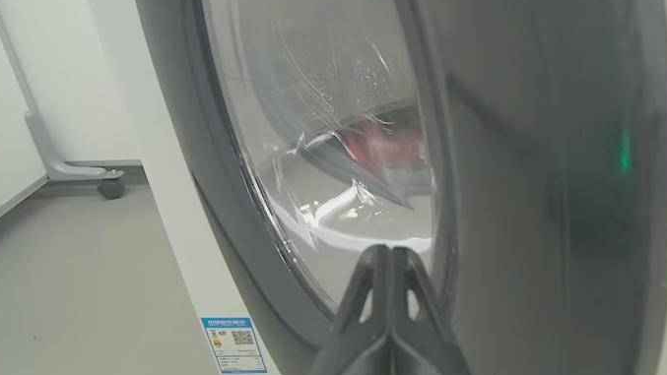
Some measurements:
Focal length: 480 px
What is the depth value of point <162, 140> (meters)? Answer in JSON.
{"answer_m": 0.500}
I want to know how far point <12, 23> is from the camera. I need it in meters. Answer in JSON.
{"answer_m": 1.107}
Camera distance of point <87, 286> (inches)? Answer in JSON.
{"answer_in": 36.9}
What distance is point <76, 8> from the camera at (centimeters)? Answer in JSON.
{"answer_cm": 108.0}
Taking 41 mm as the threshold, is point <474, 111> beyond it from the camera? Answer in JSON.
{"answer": true}
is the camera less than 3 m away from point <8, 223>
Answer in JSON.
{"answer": true}
